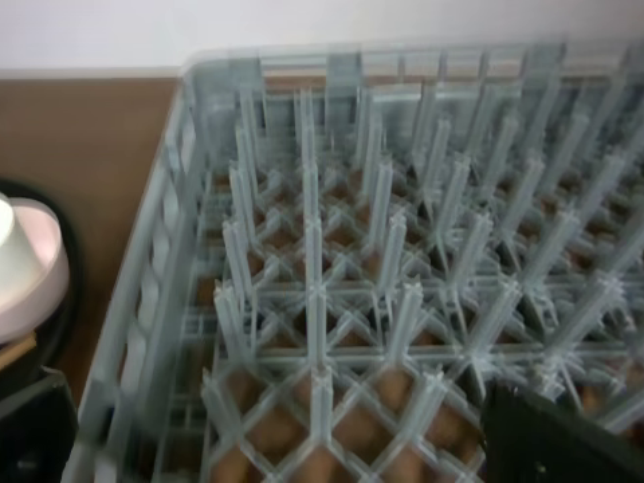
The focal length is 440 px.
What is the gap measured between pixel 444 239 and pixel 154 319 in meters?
0.238

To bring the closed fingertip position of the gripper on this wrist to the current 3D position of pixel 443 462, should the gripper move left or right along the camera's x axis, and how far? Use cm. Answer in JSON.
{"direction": "right", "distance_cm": 7.8}

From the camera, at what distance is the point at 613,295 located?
251 mm

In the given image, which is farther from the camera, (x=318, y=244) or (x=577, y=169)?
(x=577, y=169)

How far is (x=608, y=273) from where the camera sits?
32.7 cm

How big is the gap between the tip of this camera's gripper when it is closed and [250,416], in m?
0.196

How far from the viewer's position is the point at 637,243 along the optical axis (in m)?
0.302

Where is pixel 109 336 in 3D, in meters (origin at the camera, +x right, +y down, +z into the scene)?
(-0.109, 0.049, 0.213)

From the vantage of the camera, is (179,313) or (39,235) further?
(39,235)

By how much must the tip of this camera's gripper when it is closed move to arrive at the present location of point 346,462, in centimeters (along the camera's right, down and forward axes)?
(2.4, 9.5, 16.2)

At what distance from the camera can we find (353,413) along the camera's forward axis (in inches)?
11.34

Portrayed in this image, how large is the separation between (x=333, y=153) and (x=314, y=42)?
0.206 m

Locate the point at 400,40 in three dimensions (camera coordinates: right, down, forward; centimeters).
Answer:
(9.9, -25.6, 56.4)

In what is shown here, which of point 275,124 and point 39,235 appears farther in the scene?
point 275,124

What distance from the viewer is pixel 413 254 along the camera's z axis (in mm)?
358

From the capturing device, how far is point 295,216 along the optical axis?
15.63 inches

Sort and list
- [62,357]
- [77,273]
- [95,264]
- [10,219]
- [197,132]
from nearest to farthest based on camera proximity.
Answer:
[10,219]
[62,357]
[77,273]
[95,264]
[197,132]

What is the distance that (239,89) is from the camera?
16.88 inches

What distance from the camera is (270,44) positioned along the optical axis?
1.859 ft

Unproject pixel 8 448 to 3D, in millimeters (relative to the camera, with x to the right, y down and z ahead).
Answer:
(-53, 35, 68)

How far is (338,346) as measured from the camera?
1.021ft

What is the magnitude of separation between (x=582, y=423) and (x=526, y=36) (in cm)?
60.0

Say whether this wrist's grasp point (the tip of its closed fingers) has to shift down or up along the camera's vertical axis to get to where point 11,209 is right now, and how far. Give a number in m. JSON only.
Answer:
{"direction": "up", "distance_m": 0.057}

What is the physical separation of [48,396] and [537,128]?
0.486 metres

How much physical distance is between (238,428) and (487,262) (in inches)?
8.76

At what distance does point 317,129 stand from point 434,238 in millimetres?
176

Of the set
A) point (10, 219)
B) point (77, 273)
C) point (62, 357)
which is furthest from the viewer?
point (77, 273)
